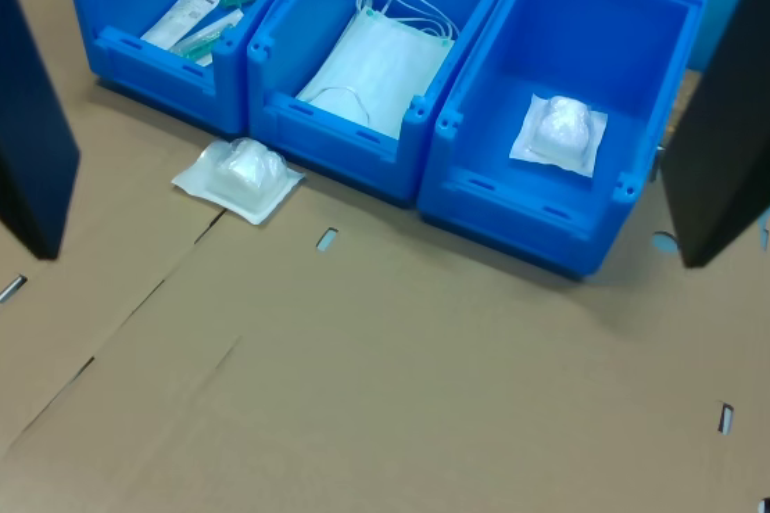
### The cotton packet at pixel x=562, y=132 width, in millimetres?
Maybe 67mm.

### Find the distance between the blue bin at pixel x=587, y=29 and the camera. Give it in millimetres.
It's 754mm away.

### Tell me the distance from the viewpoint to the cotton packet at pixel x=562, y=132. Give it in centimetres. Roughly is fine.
The camera is 73cm from the cotton packet at pixel x=562, y=132.

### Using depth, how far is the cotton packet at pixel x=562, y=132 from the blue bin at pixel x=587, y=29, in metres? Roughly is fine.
Looks like 0.10m.

